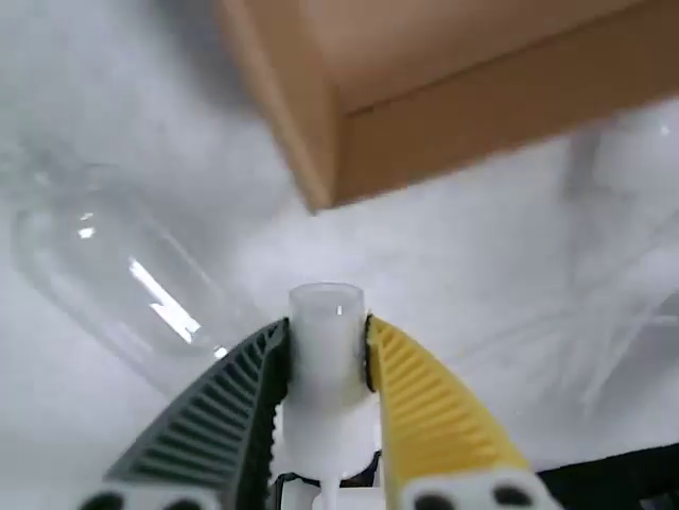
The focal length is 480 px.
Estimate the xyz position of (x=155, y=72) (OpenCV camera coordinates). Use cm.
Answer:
(-5.5, -5.5, 14.4)

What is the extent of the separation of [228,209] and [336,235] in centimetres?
3.9

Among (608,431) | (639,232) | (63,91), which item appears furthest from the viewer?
(608,431)

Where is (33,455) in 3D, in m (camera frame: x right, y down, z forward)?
(-0.150, 0.097, 0.234)

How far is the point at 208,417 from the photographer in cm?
9.1

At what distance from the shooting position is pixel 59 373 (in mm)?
205

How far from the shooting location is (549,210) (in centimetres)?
17.0

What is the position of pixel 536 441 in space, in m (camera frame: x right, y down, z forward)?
(0.097, 0.092, 0.238)

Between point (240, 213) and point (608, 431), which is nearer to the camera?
point (240, 213)

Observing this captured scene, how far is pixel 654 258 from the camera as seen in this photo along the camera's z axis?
184 mm

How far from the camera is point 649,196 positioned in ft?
0.558

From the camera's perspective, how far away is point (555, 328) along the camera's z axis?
200 millimetres

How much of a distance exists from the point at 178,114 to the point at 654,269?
18.2 centimetres

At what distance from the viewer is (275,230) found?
0.172m

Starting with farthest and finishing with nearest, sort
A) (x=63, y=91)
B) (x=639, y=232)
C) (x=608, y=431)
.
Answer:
(x=608, y=431) → (x=639, y=232) → (x=63, y=91)

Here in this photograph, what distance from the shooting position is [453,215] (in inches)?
6.68

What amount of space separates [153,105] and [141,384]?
0.401ft

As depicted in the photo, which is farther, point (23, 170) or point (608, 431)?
point (608, 431)

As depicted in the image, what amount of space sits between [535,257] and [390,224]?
0.188ft

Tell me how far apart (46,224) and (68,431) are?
11.1 cm

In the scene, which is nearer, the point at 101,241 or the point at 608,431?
the point at 101,241

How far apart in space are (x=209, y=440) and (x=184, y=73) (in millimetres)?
107

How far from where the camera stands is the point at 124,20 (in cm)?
13.6
